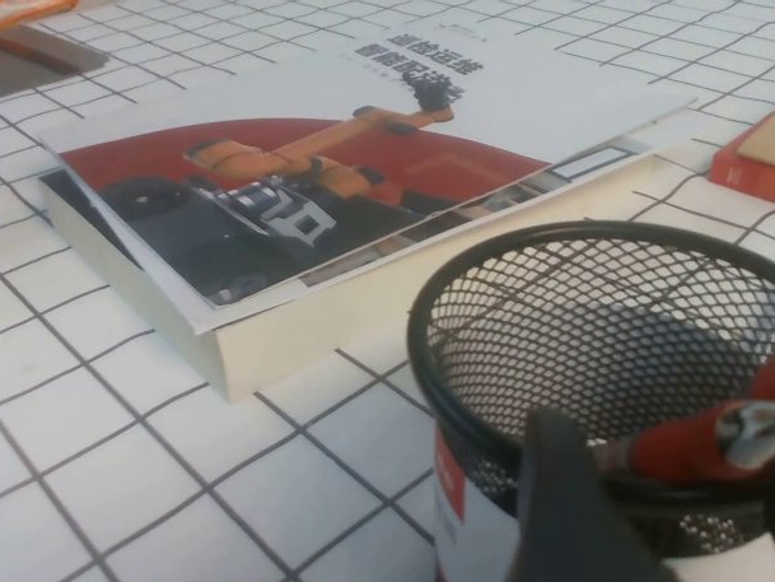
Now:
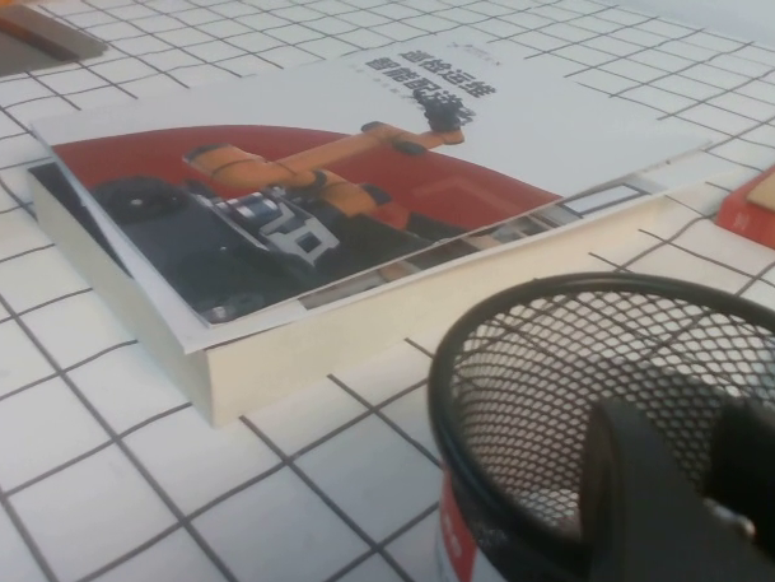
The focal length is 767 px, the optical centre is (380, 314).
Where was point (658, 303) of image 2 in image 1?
[623, 247]
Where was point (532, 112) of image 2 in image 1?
[520, 85]
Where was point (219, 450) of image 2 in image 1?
[236, 423]
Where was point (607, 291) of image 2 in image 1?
[574, 239]
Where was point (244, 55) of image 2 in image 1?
[240, 54]
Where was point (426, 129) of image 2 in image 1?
[417, 109]
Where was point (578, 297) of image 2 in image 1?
[547, 247]
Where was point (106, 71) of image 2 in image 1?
[108, 81]
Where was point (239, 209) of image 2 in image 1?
[240, 199]
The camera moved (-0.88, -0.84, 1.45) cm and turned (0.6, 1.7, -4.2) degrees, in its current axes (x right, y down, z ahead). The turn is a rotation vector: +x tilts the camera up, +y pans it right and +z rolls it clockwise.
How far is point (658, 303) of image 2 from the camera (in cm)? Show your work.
Match in image 1: (623, 247)
Lens distortion: small
With the camera's turn undone = (623, 247) rotated by (-0.6, -1.7, 4.2) degrees = (602, 273)
Shift in x = 602 - 658 = -56 px
Pixels from centre = 602 - 380 = 222 px
Depth = (focal length * move right - pixels from centre * move ahead) / shift = (767 * (-0.88) - 222 * 1.45) / (-56) = (-674.96 - 321.9) / (-56) = -996.86 / (-56) = 17.8 cm
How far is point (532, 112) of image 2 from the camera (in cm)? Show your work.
Match in image 1: (520, 85)
Lens distortion: small
With the camera's turn undone = (520, 85) rotated by (-0.6, -1.7, 4.2) degrees = (512, 105)
Shift in x = 512 - 532 = -20 px
Pixels from centre = 512 - 380 = 132 px
Depth = (focal length * move right - pixels from centre * move ahead) / shift = (767 * (-0.88) - 132 * 1.45) / (-20) = (-674.96 - 191.4) / (-20) = -866.36 / (-20) = 43.3 cm
